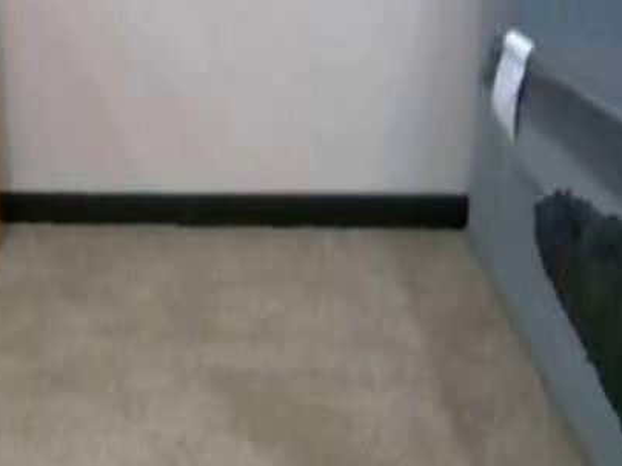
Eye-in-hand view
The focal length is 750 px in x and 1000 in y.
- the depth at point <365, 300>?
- 1.16 m
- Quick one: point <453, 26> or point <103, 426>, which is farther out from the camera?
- Point <453, 26>
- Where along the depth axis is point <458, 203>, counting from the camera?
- 1.40 m
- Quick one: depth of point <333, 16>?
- 1.31 m
